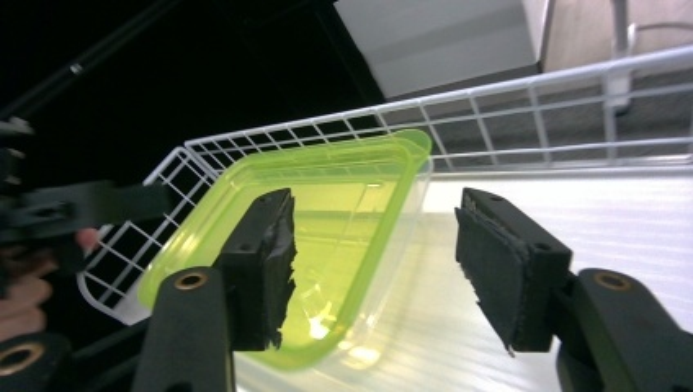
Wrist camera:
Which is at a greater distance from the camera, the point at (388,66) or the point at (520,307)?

point at (388,66)

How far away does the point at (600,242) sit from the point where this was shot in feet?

0.5

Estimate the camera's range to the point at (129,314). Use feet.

1.0

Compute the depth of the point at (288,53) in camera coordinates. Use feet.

4.8

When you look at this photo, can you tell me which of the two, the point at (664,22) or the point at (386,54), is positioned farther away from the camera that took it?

point at (386,54)

